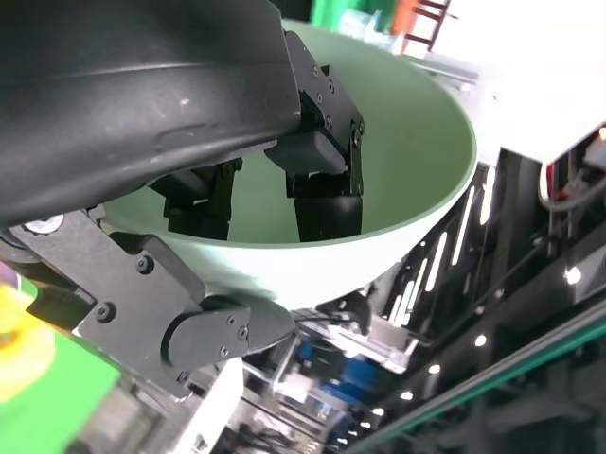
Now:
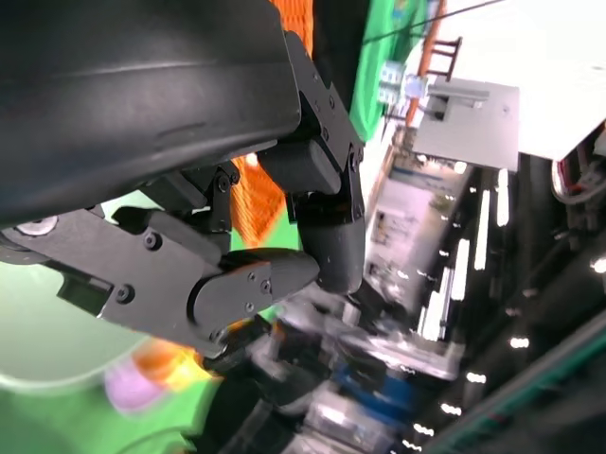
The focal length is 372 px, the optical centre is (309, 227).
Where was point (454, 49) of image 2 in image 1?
[439, 11]
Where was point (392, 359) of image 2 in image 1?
[351, 349]
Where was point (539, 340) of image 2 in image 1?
[503, 341]
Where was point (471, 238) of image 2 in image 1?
[452, 232]
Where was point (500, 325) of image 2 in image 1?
[469, 322]
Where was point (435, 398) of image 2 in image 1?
[398, 385]
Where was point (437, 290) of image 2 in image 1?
[414, 280]
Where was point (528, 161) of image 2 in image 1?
[519, 162]
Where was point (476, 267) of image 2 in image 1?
[453, 262]
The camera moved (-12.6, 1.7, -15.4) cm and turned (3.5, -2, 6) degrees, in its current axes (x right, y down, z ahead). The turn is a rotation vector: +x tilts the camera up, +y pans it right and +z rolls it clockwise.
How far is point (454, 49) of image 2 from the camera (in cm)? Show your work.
In image 1: (439, 11)
Lens distortion: small
Without the rotation = (439, 11) rotated by (-3.5, 2, -6) degrees = (427, 25)
Disparity in x = 427 - 454 = -27 px
Pixels from centre = 427 - 309 = 118 px
Depth = (focal length × move right - pixels from centre × move ahead) / disparity = (372 × (-12.6) - 118 × (-15.4)) / (-27) = (-4687.2 - (-1817.2)) / (-27) = -2870 / (-27) = 106.3 cm
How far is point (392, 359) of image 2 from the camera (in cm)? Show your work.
In image 1: (351, 349)
Lens distortion: small
Without the rotation = (351, 349) rotated by (-3.5, 2, -6) degrees = (379, 369)
Disparity in x = 379 - 392 = -13 px
Pixels from centre = 379 - 309 = 70 px
Depth = (focal length × move right - pixels from centre × move ahead) / disparity = (372 × (-12.6) - 70 × (-15.4)) / (-13) = (-4687.2 - (-1078)) / (-13) = -3609.2 / (-13) = 277.6 cm
